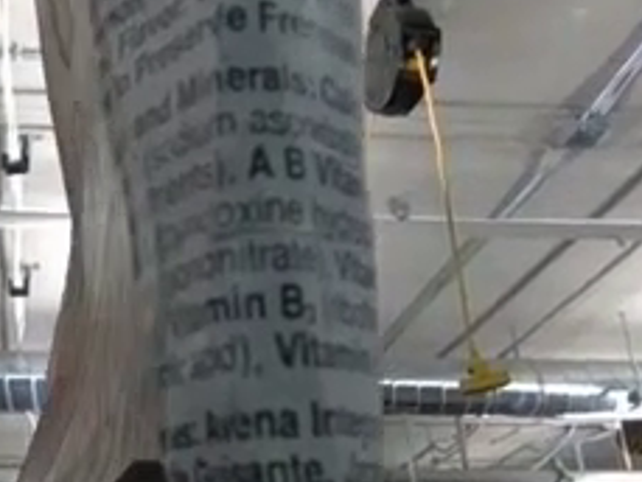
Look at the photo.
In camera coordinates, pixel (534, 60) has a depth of 304 cm.
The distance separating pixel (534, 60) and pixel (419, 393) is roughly 189 cm.
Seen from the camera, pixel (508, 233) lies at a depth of 371 cm.
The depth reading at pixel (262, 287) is 6 cm.
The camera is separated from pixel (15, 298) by 365 cm.
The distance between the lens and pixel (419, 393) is 443 cm.
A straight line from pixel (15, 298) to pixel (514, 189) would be 200 cm long.
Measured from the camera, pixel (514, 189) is 363 cm away.
